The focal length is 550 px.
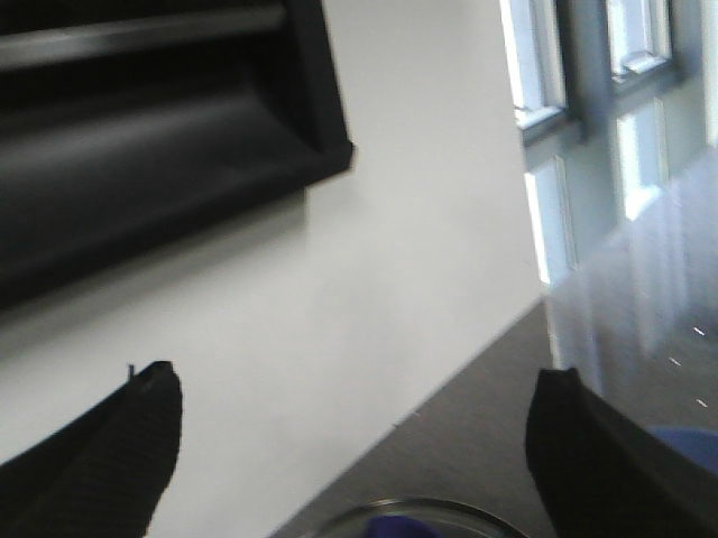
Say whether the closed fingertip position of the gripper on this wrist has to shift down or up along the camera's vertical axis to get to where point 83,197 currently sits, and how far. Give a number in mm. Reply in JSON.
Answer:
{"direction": "up", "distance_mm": 62}

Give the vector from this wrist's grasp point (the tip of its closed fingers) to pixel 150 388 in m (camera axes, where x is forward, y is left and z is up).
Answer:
(-0.028, 0.033, 0.010)

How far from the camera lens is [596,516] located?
0.07 meters

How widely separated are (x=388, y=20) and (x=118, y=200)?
1.115 feet

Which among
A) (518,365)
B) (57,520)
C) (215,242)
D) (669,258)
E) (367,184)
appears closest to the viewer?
(57,520)

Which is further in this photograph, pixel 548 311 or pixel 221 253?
pixel 548 311

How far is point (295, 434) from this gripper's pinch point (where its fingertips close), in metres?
0.44

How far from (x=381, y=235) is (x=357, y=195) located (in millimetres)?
56

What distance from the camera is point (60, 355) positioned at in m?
0.38

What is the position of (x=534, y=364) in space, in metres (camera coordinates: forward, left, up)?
(0.667, -0.210, -0.142)

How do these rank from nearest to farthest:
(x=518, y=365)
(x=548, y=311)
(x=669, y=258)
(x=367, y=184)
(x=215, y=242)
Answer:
(x=215, y=242) → (x=367, y=184) → (x=518, y=365) → (x=548, y=311) → (x=669, y=258)

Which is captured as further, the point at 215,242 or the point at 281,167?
the point at 215,242

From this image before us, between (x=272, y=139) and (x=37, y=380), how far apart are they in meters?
0.23

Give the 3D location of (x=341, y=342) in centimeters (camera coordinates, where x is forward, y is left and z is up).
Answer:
(55.7, 1.8, -9.7)

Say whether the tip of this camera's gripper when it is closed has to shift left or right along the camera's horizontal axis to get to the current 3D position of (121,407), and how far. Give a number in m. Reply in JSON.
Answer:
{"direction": "left", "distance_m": 0.035}

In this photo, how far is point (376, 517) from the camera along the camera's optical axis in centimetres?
49.8

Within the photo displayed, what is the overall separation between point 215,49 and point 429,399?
44.1 cm

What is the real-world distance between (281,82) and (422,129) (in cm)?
22.3

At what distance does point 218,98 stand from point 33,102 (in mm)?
120

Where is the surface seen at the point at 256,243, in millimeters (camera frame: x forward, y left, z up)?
(477, 89, 3)

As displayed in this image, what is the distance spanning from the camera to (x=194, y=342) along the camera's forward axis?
44.6 cm

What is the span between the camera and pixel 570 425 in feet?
0.28

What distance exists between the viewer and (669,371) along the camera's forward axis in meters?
0.61

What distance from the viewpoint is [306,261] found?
51.7cm

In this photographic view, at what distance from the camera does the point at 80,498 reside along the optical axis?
67 mm

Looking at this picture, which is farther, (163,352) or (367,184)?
(367,184)

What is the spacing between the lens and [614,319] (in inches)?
28.54
